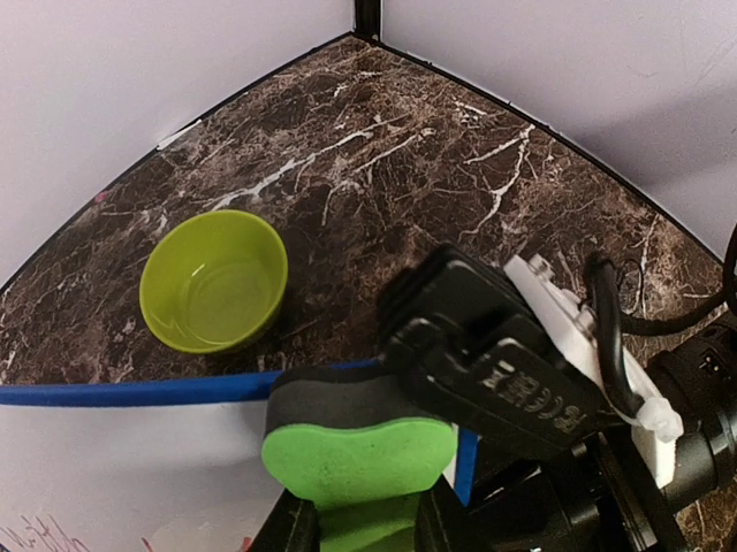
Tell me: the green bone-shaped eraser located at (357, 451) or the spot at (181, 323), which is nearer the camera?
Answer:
Looks like the green bone-shaped eraser located at (357, 451).
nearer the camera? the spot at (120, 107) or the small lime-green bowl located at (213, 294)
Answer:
The small lime-green bowl located at (213, 294), by the look of it.
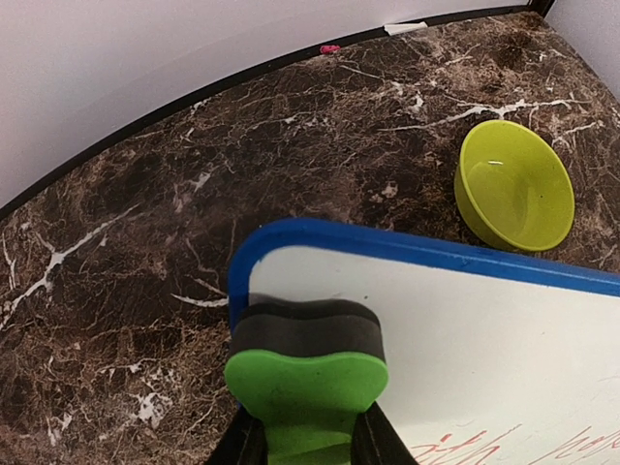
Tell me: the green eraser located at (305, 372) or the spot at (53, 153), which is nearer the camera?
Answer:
Looks like the green eraser located at (305, 372).
